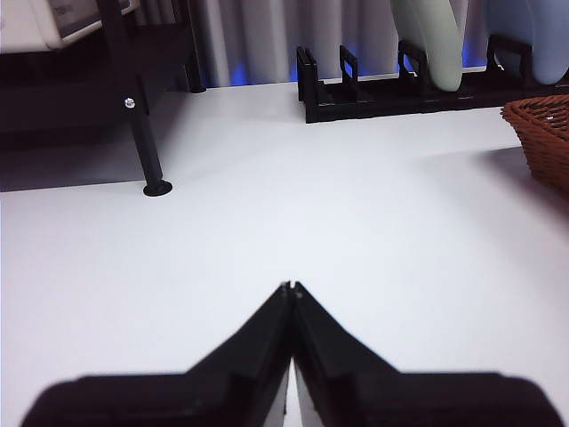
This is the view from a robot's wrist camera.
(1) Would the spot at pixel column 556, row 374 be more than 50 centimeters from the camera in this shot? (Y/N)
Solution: N
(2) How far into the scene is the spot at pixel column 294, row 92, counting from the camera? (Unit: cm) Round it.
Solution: 69 centimeters
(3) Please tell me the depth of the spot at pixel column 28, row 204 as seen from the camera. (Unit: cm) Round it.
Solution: 41 centimeters
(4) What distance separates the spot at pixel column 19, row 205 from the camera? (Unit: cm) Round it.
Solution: 41 centimeters
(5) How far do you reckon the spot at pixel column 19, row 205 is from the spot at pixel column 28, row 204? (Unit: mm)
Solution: 9 millimeters
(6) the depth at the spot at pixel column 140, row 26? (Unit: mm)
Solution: 683 millimeters
